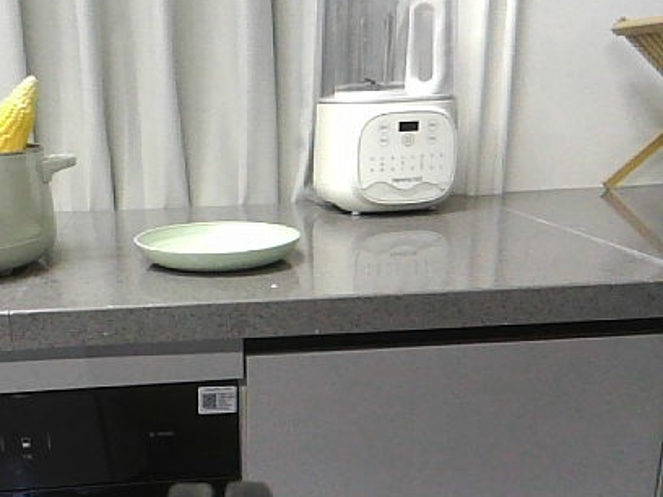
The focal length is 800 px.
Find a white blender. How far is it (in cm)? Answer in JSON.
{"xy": [385, 111], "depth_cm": 115.5}
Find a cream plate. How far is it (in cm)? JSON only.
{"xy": [194, 254], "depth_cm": 86.6}
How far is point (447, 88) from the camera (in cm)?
119.3
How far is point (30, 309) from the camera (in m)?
0.774
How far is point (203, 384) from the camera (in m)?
0.821
